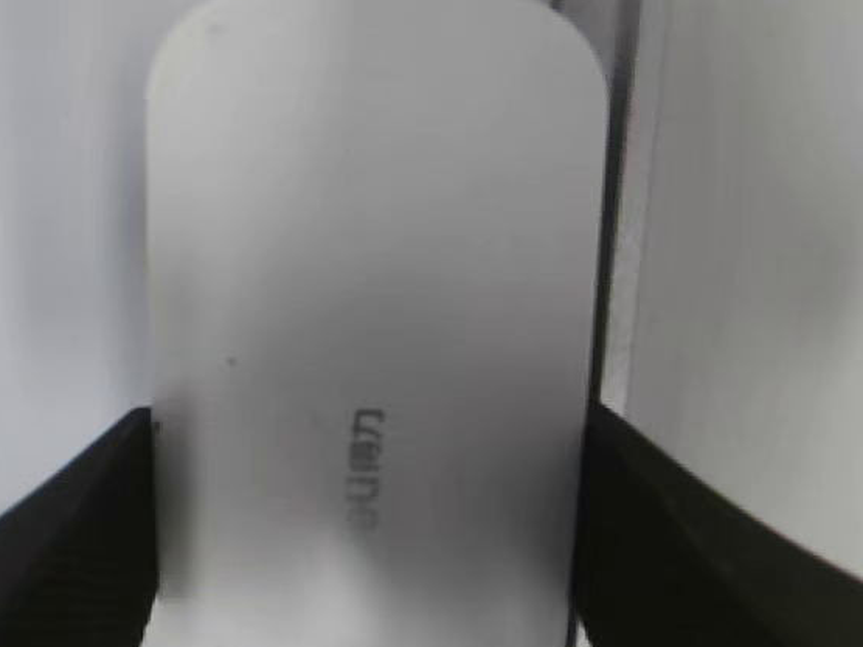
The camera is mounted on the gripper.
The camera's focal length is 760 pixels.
**How much do the fingers need to go left or right to get in line with the eraser seen at (370,418)?**
right 0.1 centimeters

**In the eye-in-hand camera, how far vertically is the eraser seen at (370,418) from the gripper's approach line?**
up 1.2 centimeters

**i need the depth for the eraser seen at (370,418)**
10.8 centimeters

